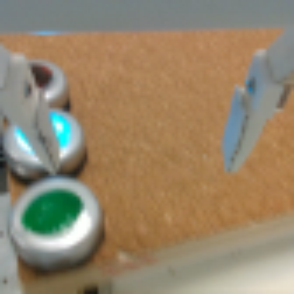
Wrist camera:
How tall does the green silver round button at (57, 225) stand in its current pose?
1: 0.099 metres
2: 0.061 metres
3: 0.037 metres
3
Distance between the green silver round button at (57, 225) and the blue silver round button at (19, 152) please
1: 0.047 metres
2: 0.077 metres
2
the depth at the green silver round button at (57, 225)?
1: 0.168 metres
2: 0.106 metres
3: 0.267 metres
3
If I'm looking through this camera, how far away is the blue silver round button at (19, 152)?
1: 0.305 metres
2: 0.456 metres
1
